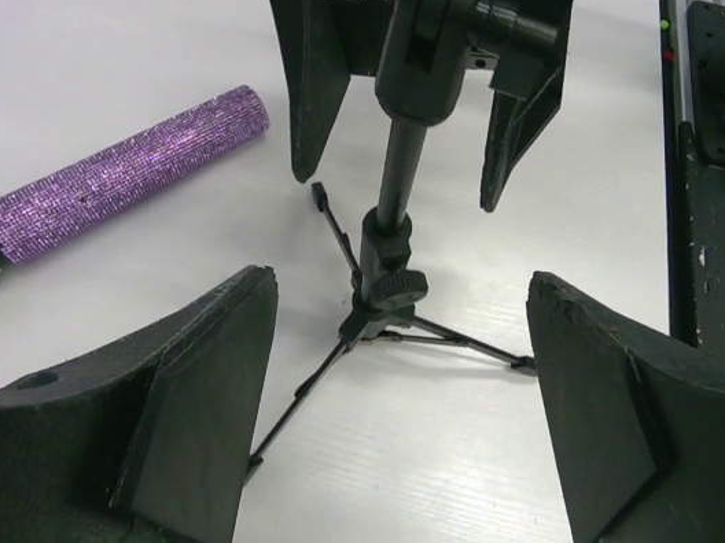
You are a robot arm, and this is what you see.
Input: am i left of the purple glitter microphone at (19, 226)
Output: nope
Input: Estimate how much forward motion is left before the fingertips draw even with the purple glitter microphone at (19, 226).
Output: 0.114 m
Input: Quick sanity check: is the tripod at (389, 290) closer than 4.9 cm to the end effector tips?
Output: nope
